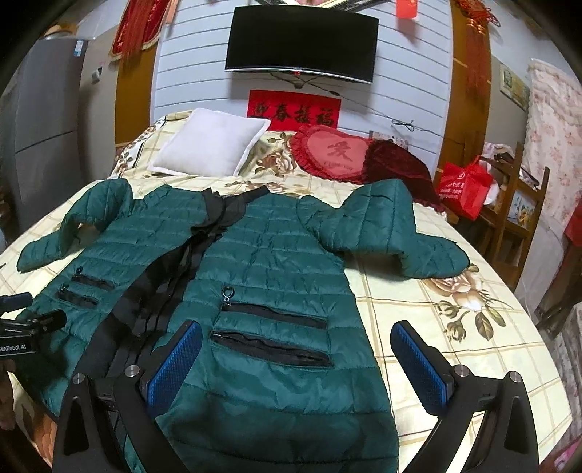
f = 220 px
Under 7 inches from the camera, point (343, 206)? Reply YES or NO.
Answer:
NO
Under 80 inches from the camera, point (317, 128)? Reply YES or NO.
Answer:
YES
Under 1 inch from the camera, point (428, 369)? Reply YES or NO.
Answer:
NO
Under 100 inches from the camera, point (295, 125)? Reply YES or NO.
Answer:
YES
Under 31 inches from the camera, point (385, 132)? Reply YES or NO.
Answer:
NO
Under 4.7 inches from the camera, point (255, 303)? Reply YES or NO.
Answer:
NO
